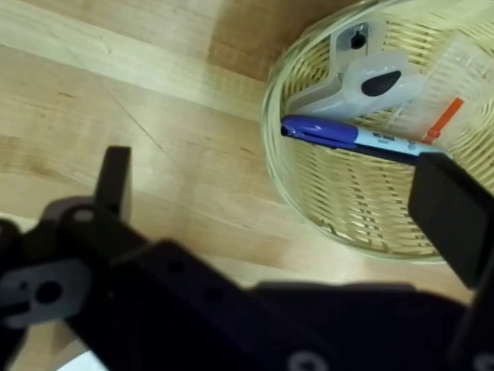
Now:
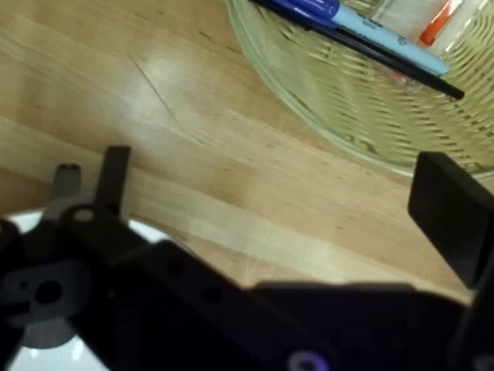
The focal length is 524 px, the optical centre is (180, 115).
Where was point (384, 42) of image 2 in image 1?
[397, 149]
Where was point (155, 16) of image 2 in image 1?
[204, 141]
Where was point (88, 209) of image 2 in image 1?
on the gripper
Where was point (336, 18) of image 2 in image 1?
[356, 141]
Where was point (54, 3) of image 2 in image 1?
[123, 144]
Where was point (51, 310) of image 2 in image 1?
on the gripper
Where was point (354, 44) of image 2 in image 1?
[371, 153]
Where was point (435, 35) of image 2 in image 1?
[441, 129]
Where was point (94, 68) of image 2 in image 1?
[157, 185]
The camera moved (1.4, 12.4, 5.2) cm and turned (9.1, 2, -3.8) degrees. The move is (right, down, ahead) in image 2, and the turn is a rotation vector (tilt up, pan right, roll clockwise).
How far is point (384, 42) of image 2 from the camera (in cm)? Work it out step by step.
In image 1: (397, 149)
Lens distortion: small
Without the rotation = (397, 149) rotated by (-9.1, -2, 3.8) degrees = (376, 247)
Parallax in y = 247 − 42 = 205 px
Pixels from centre = 247 − 115 = 132 px
Depth = (focal length × move down − pixels from centre × move ahead) / parallax = (524 × 12.4 − 132 × 5.2) / 205 = (6497.6 − 686.4) / 205 = 5811.2 / 205 = 28.3 cm
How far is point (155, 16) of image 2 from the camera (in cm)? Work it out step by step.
In image 1: (204, 141)
Lens distortion: small
Without the rotation = (204, 141) rotated by (-9.1, -2, 3.8) degrees = (181, 227)
Parallax in y = 227 − 16 = 211 px
Pixels from centre = 227 − 115 = 112 px
Depth = (focal length × move down − pixels from centre × move ahead) / parallax = (524 × 12.4 − 112 × 5.2) / 211 = (6497.6 − 582.4) / 211 = 5915.2 / 211 = 28.0 cm
